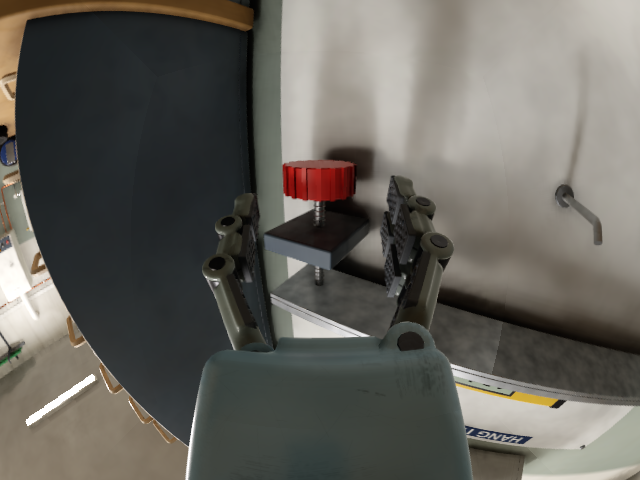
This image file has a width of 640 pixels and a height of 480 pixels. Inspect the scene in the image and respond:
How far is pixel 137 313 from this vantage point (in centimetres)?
17.5

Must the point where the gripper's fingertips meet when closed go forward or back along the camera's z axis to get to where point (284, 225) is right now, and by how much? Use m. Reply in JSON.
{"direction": "forward", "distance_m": 0.050}

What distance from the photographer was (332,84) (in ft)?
0.586

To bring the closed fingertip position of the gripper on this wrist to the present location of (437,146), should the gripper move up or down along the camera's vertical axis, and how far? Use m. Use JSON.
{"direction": "up", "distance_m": 0.052}

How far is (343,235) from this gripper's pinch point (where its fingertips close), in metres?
0.039

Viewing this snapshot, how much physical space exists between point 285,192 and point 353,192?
0.164 feet

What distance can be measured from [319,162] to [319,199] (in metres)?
0.039

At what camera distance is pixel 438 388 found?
0.045 m

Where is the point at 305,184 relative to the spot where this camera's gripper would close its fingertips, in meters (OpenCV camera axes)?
(-0.011, -0.018, 0.009)

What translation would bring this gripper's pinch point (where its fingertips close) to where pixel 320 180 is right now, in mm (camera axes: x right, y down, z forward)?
(-1, -20, 7)

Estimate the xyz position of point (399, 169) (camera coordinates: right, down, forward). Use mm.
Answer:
(63, -56, 180)

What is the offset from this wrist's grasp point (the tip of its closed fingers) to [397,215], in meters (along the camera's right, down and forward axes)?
(0.040, 0.005, -0.021)

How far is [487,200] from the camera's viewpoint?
15.0cm

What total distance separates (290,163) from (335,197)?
0.046 metres

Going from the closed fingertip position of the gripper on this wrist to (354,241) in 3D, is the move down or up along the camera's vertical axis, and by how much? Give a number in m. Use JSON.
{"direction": "down", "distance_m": 0.019}

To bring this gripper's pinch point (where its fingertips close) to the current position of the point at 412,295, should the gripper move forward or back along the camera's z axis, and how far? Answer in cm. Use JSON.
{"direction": "back", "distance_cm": 7.4}

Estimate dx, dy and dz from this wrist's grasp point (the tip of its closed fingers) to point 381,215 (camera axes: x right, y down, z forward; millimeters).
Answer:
(52, -3, 58)

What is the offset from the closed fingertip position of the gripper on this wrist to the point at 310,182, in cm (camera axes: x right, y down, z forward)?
(-0.8, -1.9, 1.0)

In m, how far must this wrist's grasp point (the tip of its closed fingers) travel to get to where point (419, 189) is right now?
0.087

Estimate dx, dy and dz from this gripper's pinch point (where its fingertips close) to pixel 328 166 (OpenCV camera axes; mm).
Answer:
(4, -31, 13)
